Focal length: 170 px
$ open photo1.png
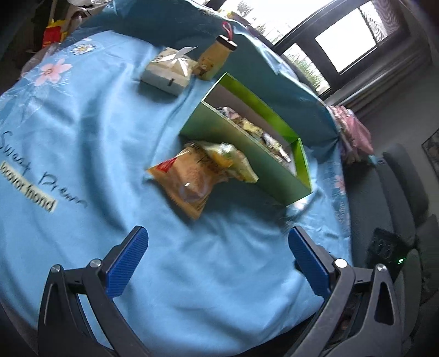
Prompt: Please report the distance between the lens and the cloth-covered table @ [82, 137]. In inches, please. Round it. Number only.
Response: 6

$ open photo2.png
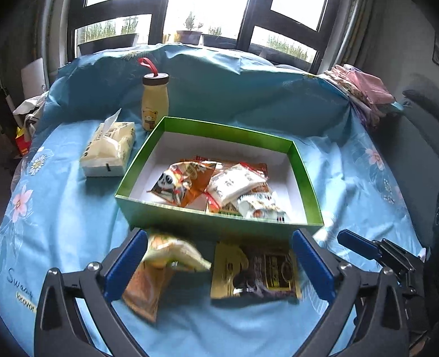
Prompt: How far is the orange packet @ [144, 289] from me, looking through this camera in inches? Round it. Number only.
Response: 6

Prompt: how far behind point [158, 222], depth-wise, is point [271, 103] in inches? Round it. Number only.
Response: 11

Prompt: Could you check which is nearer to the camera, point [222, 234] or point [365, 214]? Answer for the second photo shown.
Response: point [222, 234]

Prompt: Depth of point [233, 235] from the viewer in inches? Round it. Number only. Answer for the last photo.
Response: 8

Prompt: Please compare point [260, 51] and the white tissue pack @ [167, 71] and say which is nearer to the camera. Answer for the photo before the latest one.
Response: white tissue pack @ [167, 71]

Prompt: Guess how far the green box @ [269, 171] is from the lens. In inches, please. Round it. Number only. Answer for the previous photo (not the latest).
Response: 11

